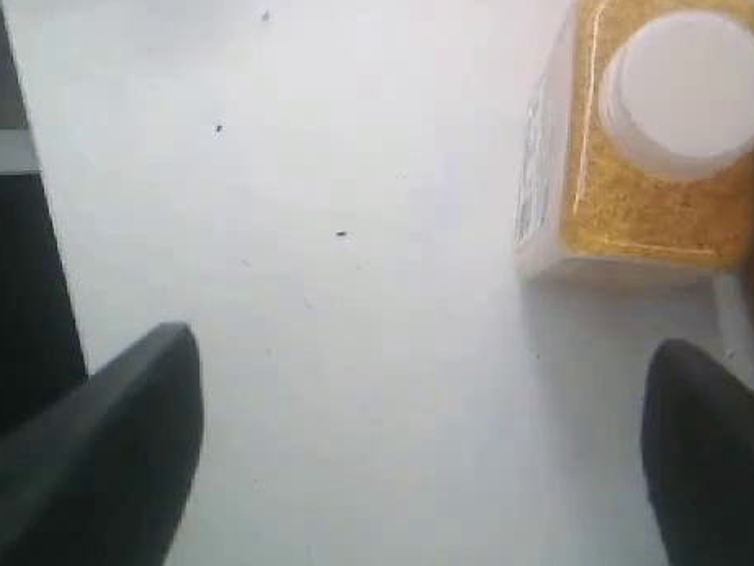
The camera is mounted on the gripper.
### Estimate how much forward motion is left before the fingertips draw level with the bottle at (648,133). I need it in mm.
98 mm more.

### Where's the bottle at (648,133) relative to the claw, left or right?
Going by the photo, right.

